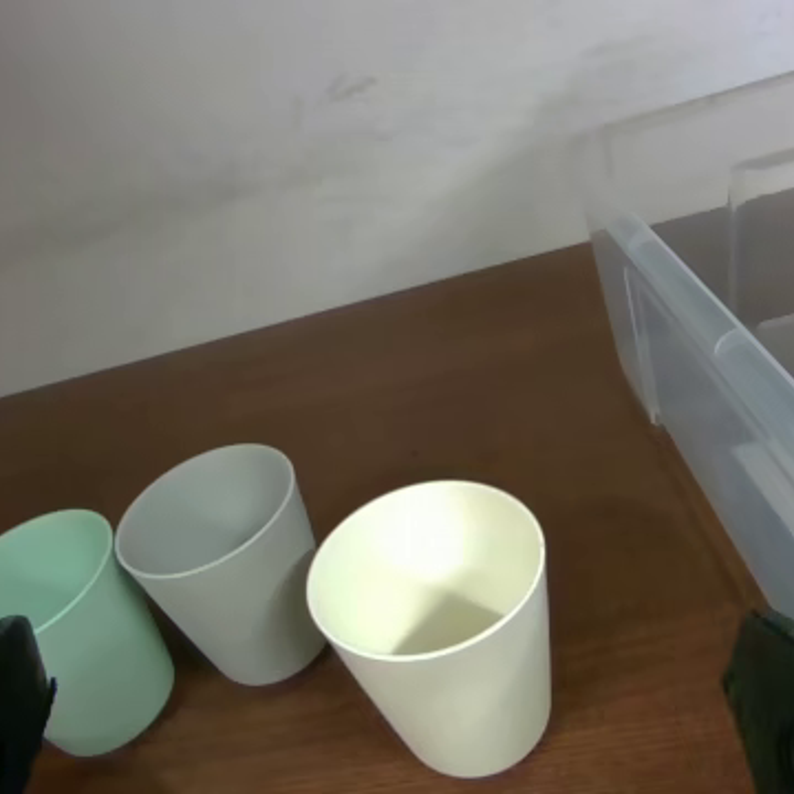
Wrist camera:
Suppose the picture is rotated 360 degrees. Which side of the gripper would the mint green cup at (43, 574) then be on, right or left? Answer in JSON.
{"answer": "left"}

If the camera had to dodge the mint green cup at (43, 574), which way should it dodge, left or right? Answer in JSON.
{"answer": "right"}

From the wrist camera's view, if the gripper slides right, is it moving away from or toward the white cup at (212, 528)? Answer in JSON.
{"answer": "away from"}

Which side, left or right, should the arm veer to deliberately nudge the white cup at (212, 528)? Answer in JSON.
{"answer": "left"}

